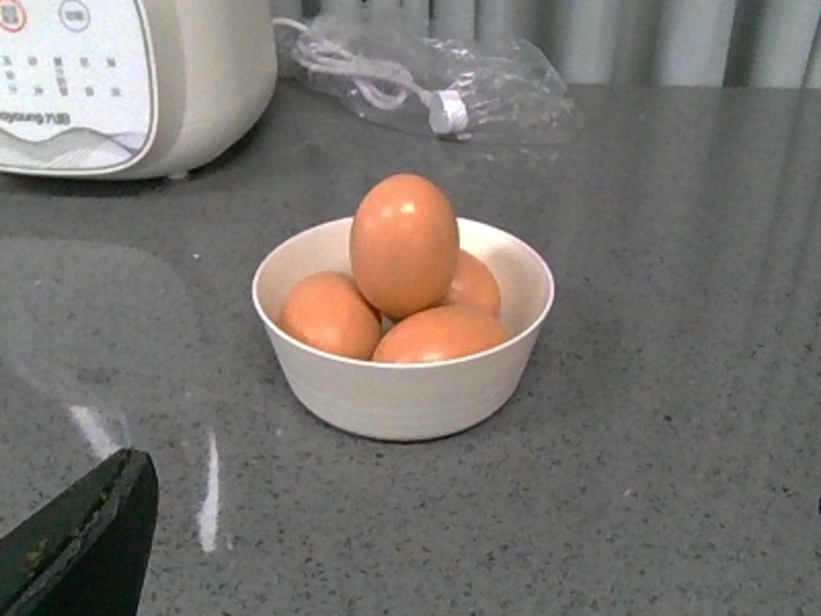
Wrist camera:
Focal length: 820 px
Compute the lateral displacement of the white bowl seen at (403,378) from the center of the fingertips. (Unit: centimetres) Use a full sentence.
Answer:
For the fingers to line up with the white bowl seen at (403,378), the hand should shift 1.0 centimetres to the left.
tcp to the white bowl seen at (403,378) along the approach axis, how far
(Unit: centimetres) Use a full sentence.
Answer:
Measured along the approach axis, the fingertips are short of the white bowl seen at (403,378) by 15.6 centimetres.
